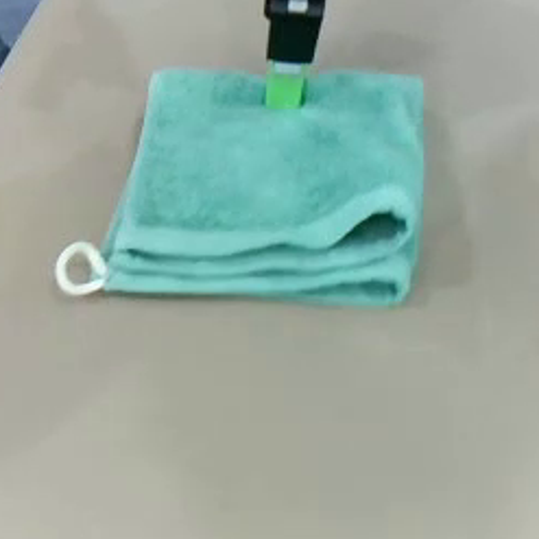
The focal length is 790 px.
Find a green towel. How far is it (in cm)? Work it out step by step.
Location: (258, 201)
Edge pixels: (131, 176), (421, 192)
Apparent size = √((421 − 131)² + (192 − 176)²) = 290 px
Actual size ≈ 16.9 cm
Depth = focal length × actual size / apparent size = 790 × 16.9 / 290 = 46.0 cm
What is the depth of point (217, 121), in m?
0.47
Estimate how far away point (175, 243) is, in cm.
42.1
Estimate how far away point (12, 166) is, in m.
0.48
